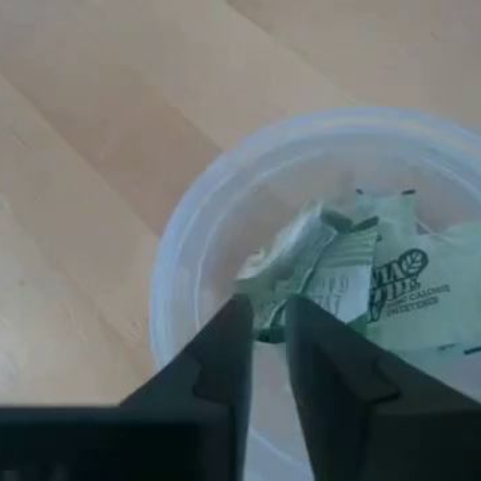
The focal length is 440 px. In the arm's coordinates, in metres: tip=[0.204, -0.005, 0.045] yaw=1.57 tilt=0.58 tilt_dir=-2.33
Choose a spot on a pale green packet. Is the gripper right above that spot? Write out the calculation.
Pale green packet: pixel (433, 295)
Where the gripper would land: (318, 295)
Gap right in the picture ≈ 0.038 m
Gap up in the picture ≈ 0.003 m
Picture right, in the arm's axes = (cos(yaw), sin(yaw)) = (cos(1.57), sin(1.57)) = (0.001, 1.000)
Picture up, in the arm's axes = (-sin(yaw), cos(yaw)) = (-1.000, 0.001)
Move = gap right · picture right + gap up · picture up = 0.038 · (0.001, 1.000) + 0.003 · (-1.000, 0.001) = (-0.003, 0.038) m
New position = tip + move = (0.204, -0.005) + (-0.003, 0.038) = (0.201, 0.033) m
Distance to move = √((-0.003)² + 0.038²) = 0.038 m
Lined up (within 0.02 m)? 0.038 ≥ 0.02, so no
